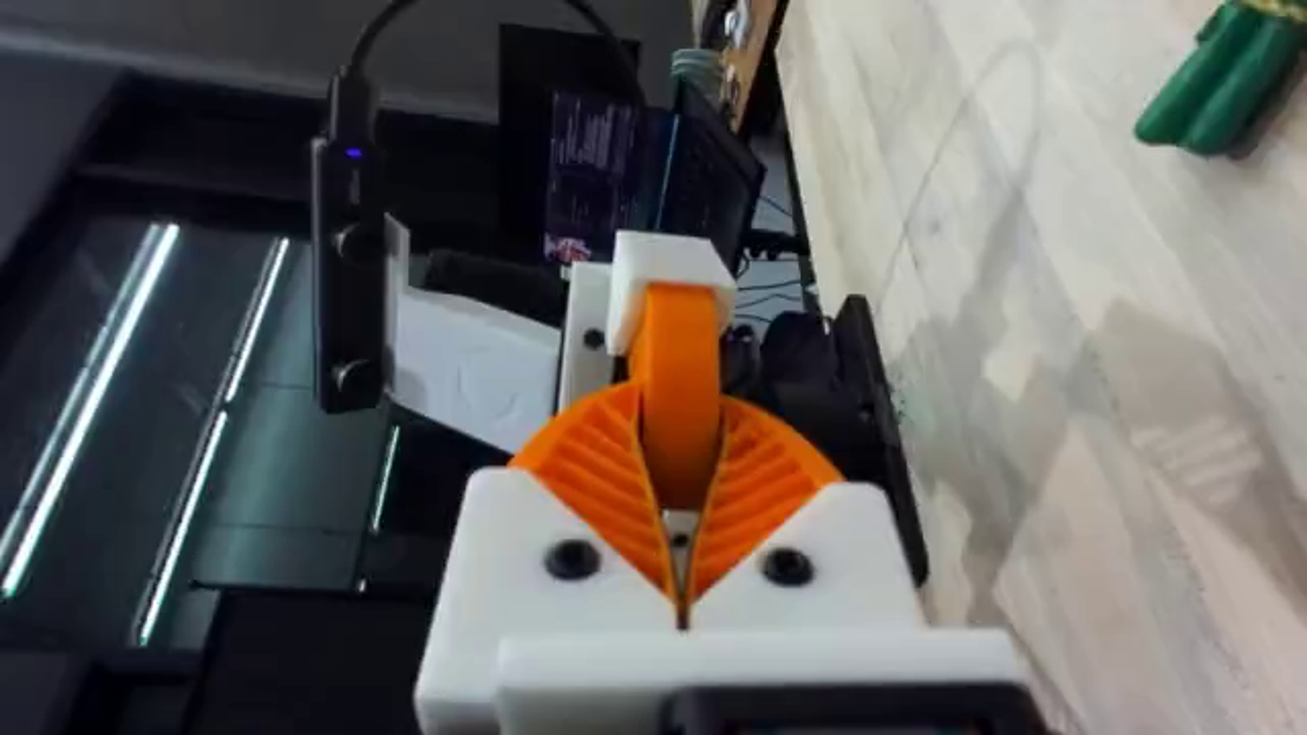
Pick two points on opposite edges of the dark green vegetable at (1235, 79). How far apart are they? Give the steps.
Actual size ≈ 2.8 cm
Edges: (1192, 49), (1271, 105)
Size in pixels = √((1271 - 1192)² + (105 - 49)²) = 97 px
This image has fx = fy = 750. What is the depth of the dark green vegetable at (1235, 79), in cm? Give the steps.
Distance = focal length · actual size / size in pixels = 750 · 2.8 / 97 = 21.6 cm
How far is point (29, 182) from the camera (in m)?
2.74
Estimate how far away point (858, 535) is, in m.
0.13
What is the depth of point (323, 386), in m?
0.34
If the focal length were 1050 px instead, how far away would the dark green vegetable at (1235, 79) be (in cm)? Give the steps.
Distance = focal length · actual size / size in pixels = 1050 · 2.8 / 97 = 30.3 cm
